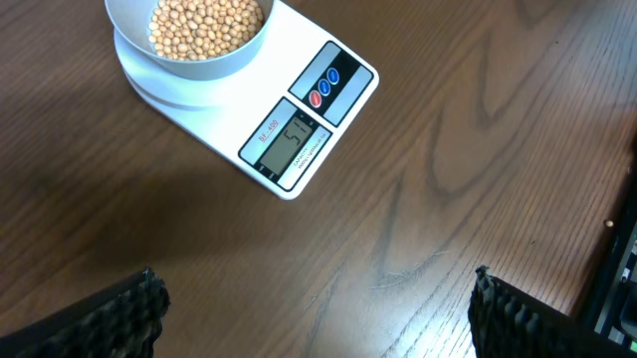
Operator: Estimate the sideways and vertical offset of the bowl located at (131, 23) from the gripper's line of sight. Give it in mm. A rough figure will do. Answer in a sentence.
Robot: Adjust 139 millimeters left and 72 millimeters up.
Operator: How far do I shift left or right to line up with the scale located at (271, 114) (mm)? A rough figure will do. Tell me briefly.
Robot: Something like 43 millimeters left.
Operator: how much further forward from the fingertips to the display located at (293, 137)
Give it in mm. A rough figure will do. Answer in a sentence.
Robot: The display located at (293, 137) is 198 millimeters ahead.
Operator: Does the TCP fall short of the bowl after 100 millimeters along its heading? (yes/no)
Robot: yes
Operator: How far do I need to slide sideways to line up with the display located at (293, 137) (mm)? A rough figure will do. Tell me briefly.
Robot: Probably 25 millimeters left.
